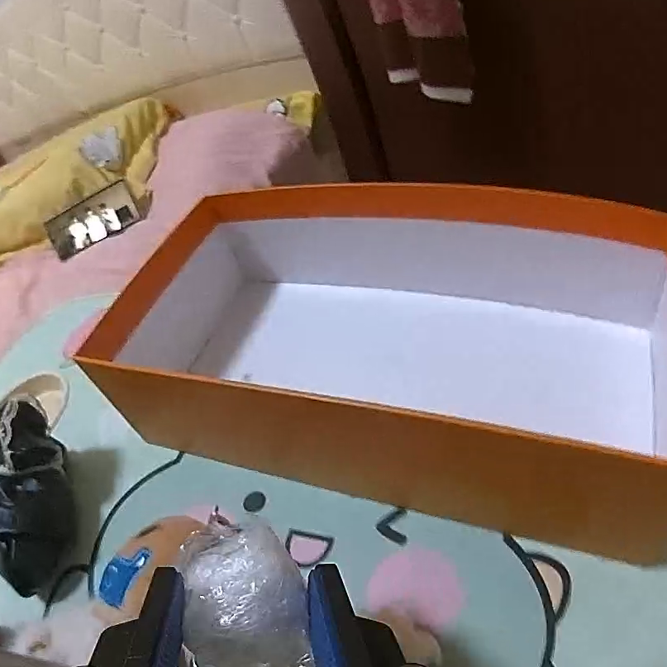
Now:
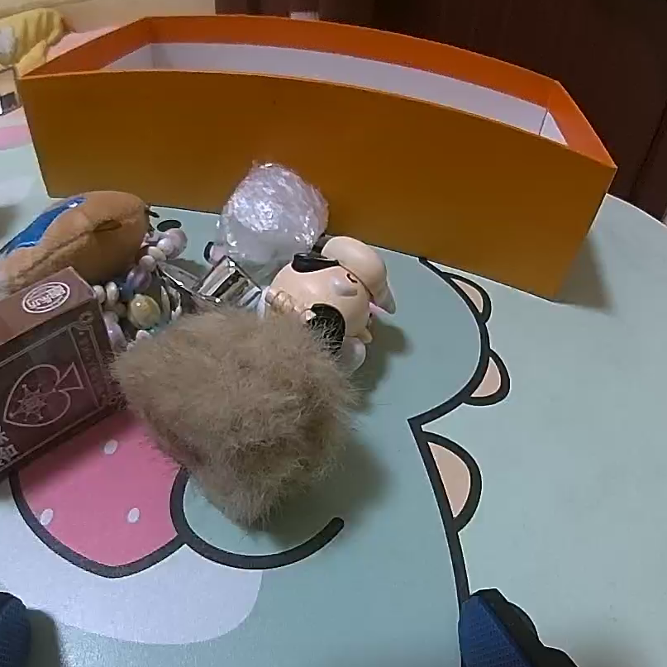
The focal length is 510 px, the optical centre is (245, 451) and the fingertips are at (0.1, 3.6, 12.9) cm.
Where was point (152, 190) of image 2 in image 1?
[234, 457]
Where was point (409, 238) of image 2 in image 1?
[486, 517]
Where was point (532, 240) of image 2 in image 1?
[631, 516]
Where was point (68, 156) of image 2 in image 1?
[148, 423]
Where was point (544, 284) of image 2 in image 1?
[640, 554]
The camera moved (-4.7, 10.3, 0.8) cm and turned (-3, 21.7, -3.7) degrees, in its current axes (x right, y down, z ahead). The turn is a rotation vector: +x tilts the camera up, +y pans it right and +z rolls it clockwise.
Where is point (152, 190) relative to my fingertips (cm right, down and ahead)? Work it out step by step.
Match in image 1: (234, 457)
Lens distortion: too large to triangulate
Depth ≈ 20.0 cm
Right of the camera ≈ -4.1 cm
Down from the camera ≈ -11.4 cm
Offset = (right, down, depth) − fingertips = (-4.1, -11.4, 20.0) − (0.1, 3.6, 12.9) = (-4.2, -15.0, 7.1) cm
Between the fingers? no
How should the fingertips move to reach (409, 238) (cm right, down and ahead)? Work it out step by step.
Match in image 1: (486, 517)
Lens distortion: too large to triangulate
Depth ≈ 18.3 cm
Right of the camera ≈ 6.5 cm
Down from the camera ≈ -8.5 cm
Offset = (right, down, depth) − fingertips = (6.5, -8.5, 18.3) − (0.1, 3.6, 12.9) = (6.4, -12.1, 5.4) cm
Between the fingers? no
